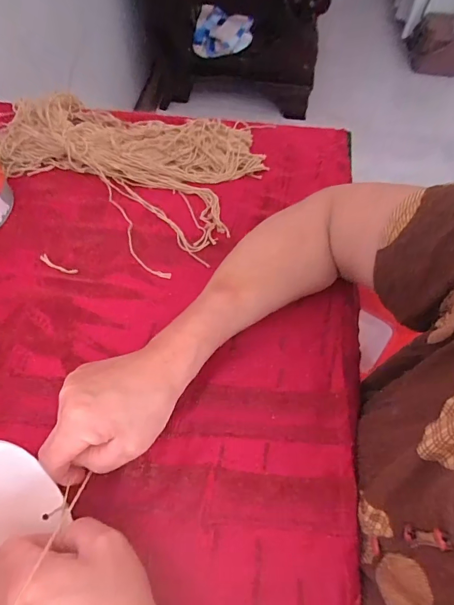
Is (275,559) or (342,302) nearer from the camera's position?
(275,559)

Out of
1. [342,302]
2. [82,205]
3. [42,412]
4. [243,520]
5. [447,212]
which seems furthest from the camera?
[82,205]

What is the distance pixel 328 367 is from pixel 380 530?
131mm

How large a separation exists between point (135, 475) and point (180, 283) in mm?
188

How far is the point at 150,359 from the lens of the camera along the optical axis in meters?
0.30

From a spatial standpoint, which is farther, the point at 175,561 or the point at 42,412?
the point at 42,412

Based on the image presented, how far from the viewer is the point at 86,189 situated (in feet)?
1.54

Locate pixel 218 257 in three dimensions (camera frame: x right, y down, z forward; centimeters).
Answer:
(-0.9, -4.9, 42.0)

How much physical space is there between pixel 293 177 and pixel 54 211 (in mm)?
292

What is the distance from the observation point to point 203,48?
1593 millimetres

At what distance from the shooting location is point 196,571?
10.78 inches

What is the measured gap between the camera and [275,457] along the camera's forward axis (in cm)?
31.7

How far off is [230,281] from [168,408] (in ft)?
0.38

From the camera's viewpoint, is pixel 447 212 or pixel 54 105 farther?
pixel 54 105

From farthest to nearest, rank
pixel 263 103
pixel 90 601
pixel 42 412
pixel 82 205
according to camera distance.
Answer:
pixel 263 103, pixel 82 205, pixel 42 412, pixel 90 601

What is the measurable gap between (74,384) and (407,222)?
0.27m

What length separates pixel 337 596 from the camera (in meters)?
0.27

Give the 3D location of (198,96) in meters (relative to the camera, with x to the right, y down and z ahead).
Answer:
(-0.140, -1.005, 1.891)

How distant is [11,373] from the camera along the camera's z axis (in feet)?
1.17

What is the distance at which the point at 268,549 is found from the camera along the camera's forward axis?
0.28 metres

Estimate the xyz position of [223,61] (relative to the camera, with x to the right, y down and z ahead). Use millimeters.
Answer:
(-15, -1095, 1762)

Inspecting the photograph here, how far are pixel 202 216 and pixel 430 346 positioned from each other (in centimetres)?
27.6

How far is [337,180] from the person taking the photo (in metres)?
0.49
